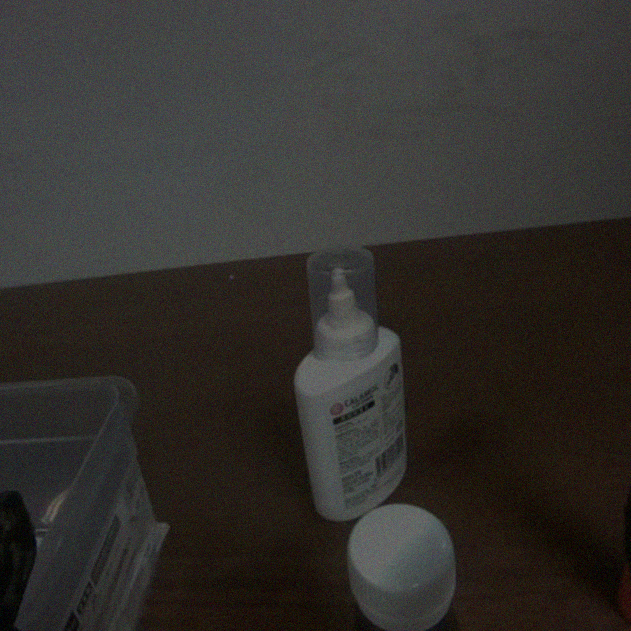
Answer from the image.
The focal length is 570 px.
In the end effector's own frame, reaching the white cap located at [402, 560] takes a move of 2.6 cm right, 5.1 cm down and 3.8 cm forward.
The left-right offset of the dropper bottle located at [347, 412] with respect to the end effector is 1.9 cm right.
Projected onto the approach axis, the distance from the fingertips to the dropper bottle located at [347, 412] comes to 14.8 cm.
